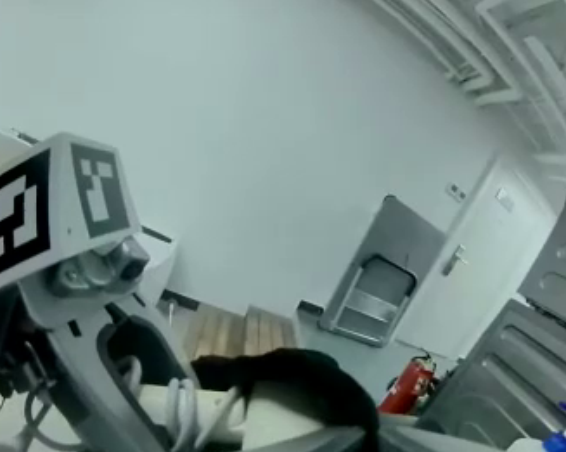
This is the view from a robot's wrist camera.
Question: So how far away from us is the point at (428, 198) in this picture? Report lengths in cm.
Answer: Around 196.9 cm.

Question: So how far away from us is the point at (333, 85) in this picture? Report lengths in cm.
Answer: Around 181.3 cm.

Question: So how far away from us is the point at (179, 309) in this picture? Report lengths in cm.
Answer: Around 186.2 cm.

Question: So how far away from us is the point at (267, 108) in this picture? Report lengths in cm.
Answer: Around 182.6 cm.

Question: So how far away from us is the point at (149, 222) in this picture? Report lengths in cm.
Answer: Around 189.9 cm.

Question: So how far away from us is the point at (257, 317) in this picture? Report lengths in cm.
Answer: Around 190.2 cm.

